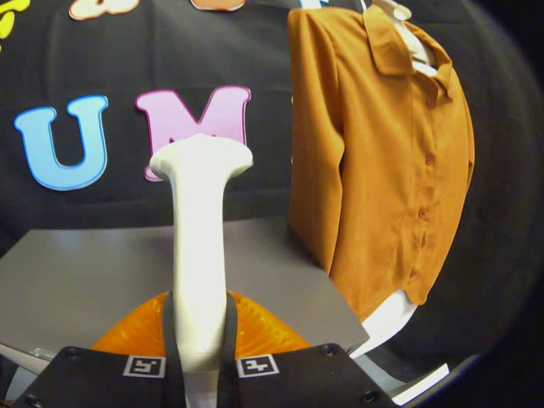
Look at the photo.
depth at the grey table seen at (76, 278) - 0.26 m
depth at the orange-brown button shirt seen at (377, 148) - 0.31 m
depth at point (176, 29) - 0.55 m
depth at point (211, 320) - 0.11 m
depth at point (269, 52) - 0.71 m
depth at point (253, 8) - 0.62 m
